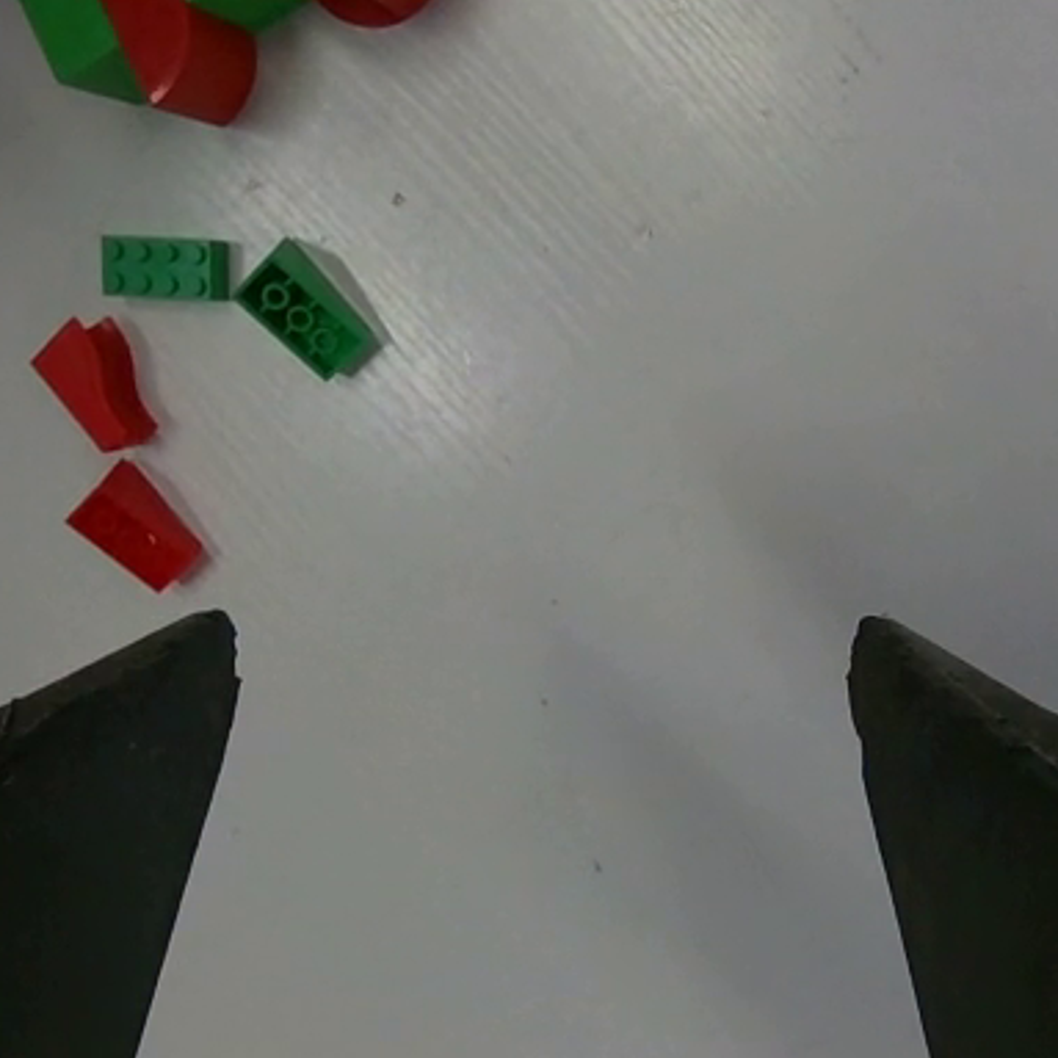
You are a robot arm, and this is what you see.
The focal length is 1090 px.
<question>If the gripper fingers can only open to 0.8 cm, is the red lego @ (x=87, y=366) narrow enough to fit between them? (yes/no)</question>
<answer>No.</answer>
<question>What horizontal direction, left or right, takes the red lego @ (x=87, y=366) to the green brick @ (x=294, y=302) in this picture?</question>
<answer>Right.</answer>
<question>For the green lego @ (x=142, y=269) to end up horizontally centred in the image, which way sideways does it need to move?</question>
<answer>Right.</answer>
<question>Is the green brick @ (x=294, y=302) less than 4 cm in width? (yes/no)</question>
<answer>Yes.</answer>
